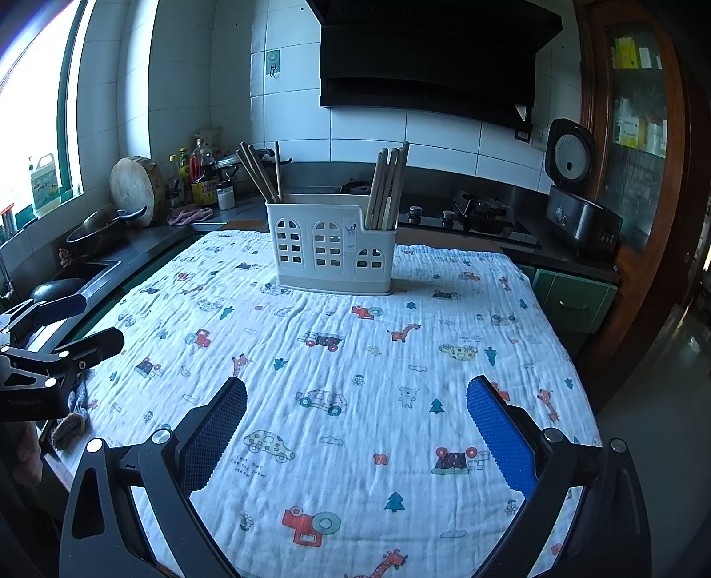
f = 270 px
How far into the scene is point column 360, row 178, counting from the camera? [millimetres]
1136
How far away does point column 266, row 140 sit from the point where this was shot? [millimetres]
1105
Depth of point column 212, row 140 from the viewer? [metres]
1.058
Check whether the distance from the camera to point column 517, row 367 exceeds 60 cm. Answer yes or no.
no
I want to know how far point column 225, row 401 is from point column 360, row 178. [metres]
1.207
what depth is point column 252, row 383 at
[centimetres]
28.4
